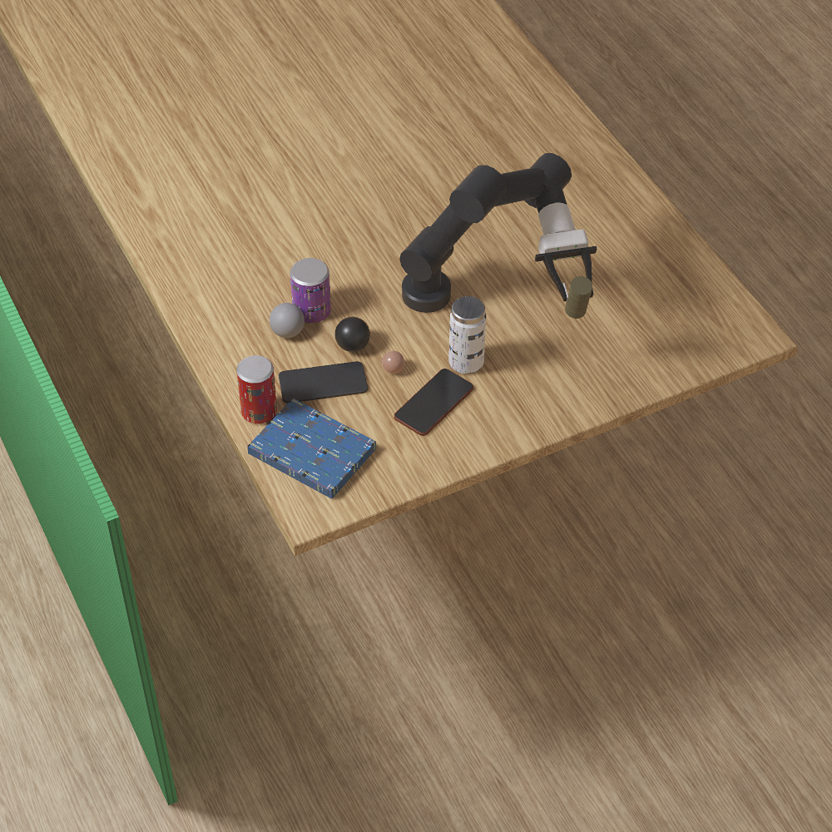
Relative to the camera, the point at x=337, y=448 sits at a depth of 3.14 m.
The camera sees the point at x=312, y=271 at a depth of 3.30 m.
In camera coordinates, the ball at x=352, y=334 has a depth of 3.27 m.
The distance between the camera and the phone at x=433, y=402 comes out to 3.23 m.
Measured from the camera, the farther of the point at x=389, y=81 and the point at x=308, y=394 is the point at x=389, y=81.
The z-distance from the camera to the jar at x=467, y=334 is 3.19 m.
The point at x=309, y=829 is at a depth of 3.39 m.
